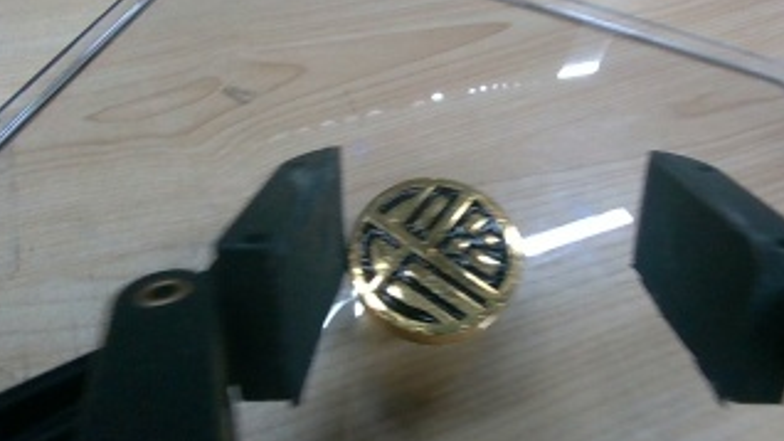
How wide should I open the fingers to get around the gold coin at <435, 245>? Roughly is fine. 3 centimetres
